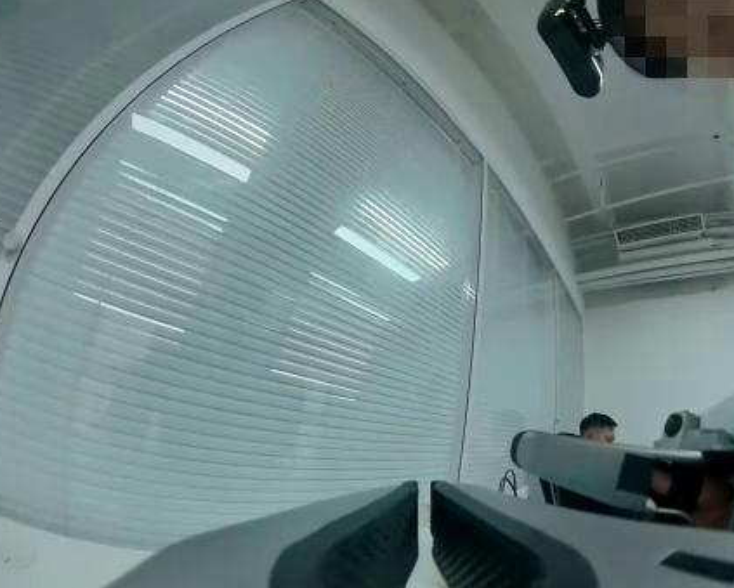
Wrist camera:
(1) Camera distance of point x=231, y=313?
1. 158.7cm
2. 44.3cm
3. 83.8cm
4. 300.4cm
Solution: 2. 44.3cm
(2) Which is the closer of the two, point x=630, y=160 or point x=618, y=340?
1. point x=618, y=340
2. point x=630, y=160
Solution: 2. point x=630, y=160
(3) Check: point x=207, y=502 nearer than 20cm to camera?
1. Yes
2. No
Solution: 2. No
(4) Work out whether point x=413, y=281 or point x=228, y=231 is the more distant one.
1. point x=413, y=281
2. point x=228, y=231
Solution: 1. point x=413, y=281
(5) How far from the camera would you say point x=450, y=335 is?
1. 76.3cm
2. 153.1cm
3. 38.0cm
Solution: 1. 76.3cm
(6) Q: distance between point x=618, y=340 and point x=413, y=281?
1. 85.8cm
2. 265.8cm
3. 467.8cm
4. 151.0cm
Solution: 2. 265.8cm
